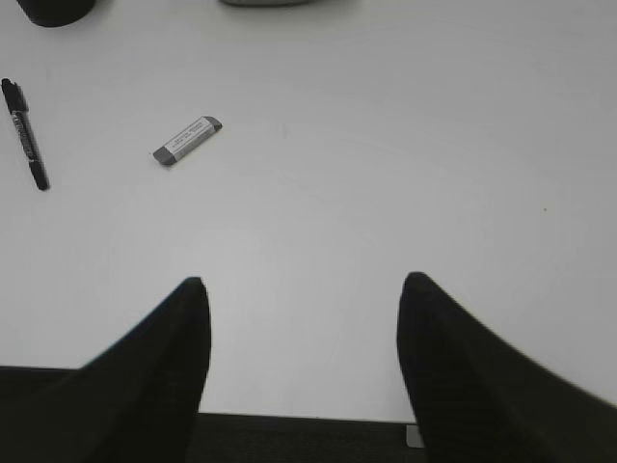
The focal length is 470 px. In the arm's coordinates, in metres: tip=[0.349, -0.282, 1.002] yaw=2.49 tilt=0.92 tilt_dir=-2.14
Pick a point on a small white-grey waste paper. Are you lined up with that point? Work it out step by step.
Small white-grey waste paper: at (206, 125)
Going straight down, the gripper lands at: (337, 407)
Error right in the picture ≈ -0.104 m
Error up in the picture ≈ 0.229 m
Picture right, in the arm's axes = (cos(yaw), sin(yaw)) = (cos(2.49), sin(2.49)) = (-0.795, 0.606)
Picture up, in the arm's axes = (-sin(yaw), cos(yaw)) = (-0.606, -0.795)
Move = error right × picture right + error up × picture up = -0.104 × (-0.795, 0.606) + 0.229 × (-0.606, -0.795) = (-0.056, -0.245) m
Goal = tip + move = (0.349, -0.282) + (-0.056, -0.245) = (0.293, -0.527) m
Length of the move = √((-0.056)² + (-0.245)²) = 0.251 m
Lined up (within 0.02 m)? 0.251 ≥ 0.02, so no
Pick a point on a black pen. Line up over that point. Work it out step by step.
Black pen: at (13, 96)
Going straight down, the gripper lands at: (337, 407)
Error right in the picture ≈ -0.291 m
Error up in the picture ≈ 0.276 m
Picture right, in the arm's axes = (cos(yaw), sin(yaw)) = (cos(2.49), sin(2.49)) = (-0.795, 0.606)
Picture up, in the arm's axes = (-sin(yaw), cos(yaw)) = (-0.606, -0.795)
Move = error right × picture right + error up × picture up = -0.291 × (-0.795, 0.606) + 0.276 × (-0.606, -0.795) = (0.064, -0.396) m
Goal = tip + move = (0.349, -0.282) + (0.064, -0.396) = (0.413, -0.678) m
Length of the move = √(0.064² + (-0.396)²) = 0.401 m
Lined up before the move (within 0.02 m)? 0.401 ≥ 0.02, so no
